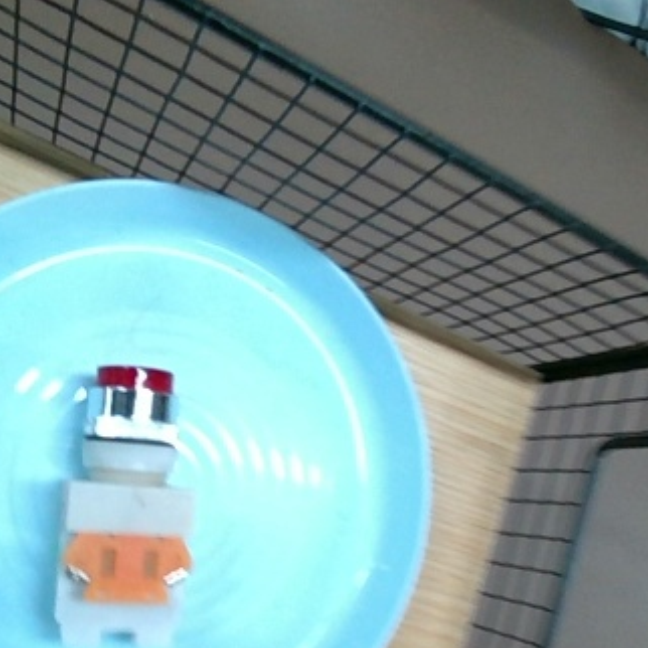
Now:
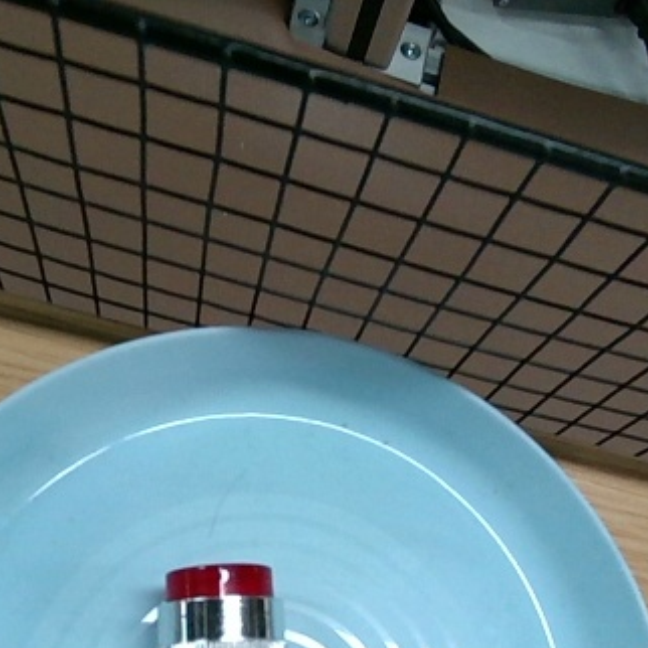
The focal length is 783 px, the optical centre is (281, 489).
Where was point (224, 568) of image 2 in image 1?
[141, 369]
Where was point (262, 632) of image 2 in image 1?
[162, 417]
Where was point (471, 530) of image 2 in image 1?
[319, 365]
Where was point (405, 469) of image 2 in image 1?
[279, 313]
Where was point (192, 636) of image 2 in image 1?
[113, 413]
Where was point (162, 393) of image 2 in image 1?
[104, 225]
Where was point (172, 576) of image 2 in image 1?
[102, 369]
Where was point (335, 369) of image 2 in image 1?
[240, 228]
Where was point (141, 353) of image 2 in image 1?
[93, 192]
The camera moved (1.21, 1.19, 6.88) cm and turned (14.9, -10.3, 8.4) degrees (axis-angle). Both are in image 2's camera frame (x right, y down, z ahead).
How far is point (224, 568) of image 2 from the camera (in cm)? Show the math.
In image 1: (141, 369)
Lens distortion: small
Without the rotation = (141, 369) rotated by (-14.9, 10.3, -8.4) degrees = (283, 585)
Disparity in x = 283 - 224 = 59 px
Pixels from centre = 283 - 281 = 2 px
Depth = (focal length * move right - pixels from centre * move ahead) / disparity = (783 * 1.21 - 2 * 6.88) / 59 = (947.43 - 13.76) / 59 = 933.67 / 59 = 15.8 cm
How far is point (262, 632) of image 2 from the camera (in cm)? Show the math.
In image 1: (162, 417)
Lens distortion: small
Without the rotation = (162, 417) rotated by (-14.9, 10.3, -8.4) degrees = (309, 629)
Disparity in x = 309 - 262 = 47 px
Pixels from centre = 309 - 281 = 28 px
Depth = (focal length * move right - pixels from centre * move ahead) / disparity = (783 * 1.21 - 28 * 6.88) / 47 = (947.43 - 192.64) / 47 = 754.79 / 47 = 16.1 cm
